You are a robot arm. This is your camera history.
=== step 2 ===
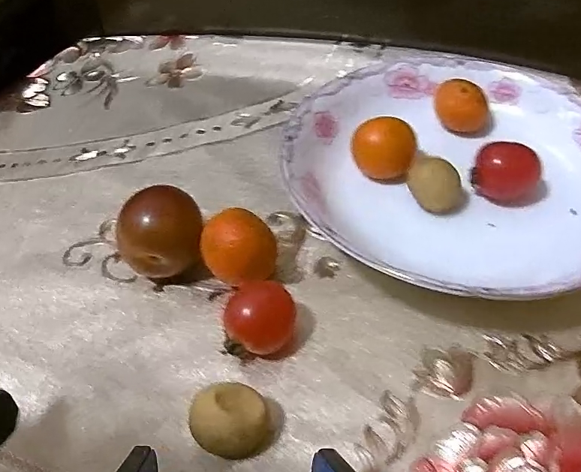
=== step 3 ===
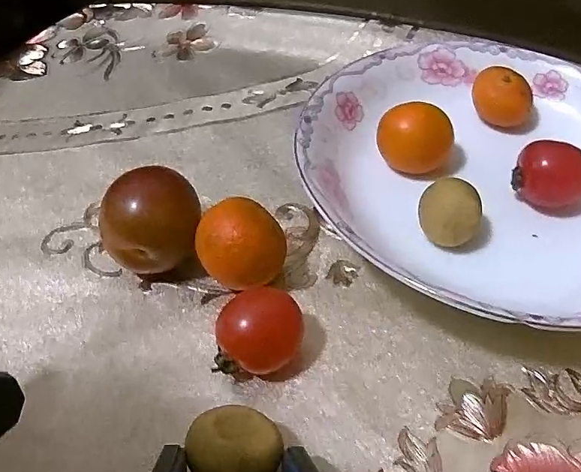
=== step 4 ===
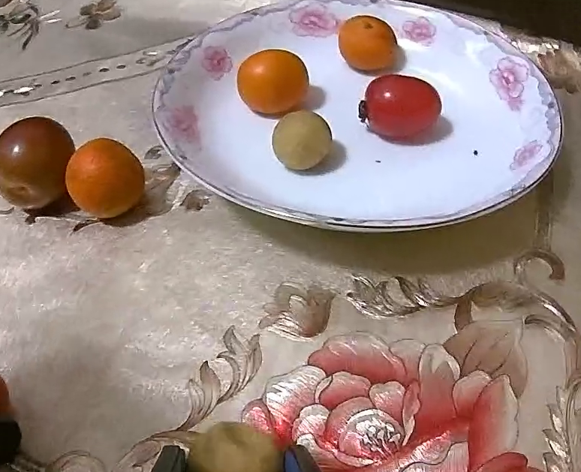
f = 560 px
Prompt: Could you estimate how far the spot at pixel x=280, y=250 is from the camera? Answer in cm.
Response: 22.0

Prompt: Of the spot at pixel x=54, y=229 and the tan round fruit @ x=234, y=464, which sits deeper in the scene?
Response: spot at pixel x=54, y=229

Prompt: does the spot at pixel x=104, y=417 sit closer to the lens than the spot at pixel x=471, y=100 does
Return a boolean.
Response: True

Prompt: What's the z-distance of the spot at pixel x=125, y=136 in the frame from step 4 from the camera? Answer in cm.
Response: 27.3

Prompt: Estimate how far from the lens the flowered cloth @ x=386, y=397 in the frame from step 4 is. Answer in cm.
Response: 17.5

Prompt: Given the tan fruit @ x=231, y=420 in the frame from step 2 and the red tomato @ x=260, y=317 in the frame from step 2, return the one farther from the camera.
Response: red tomato

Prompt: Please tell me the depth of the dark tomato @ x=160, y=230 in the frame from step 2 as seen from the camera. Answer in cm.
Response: 23.5

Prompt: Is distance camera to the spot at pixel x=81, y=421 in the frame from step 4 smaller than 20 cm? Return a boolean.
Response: True

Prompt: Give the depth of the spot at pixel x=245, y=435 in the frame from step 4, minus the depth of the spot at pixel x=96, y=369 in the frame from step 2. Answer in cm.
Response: -8.6

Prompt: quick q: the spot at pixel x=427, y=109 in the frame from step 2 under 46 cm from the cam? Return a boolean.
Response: True

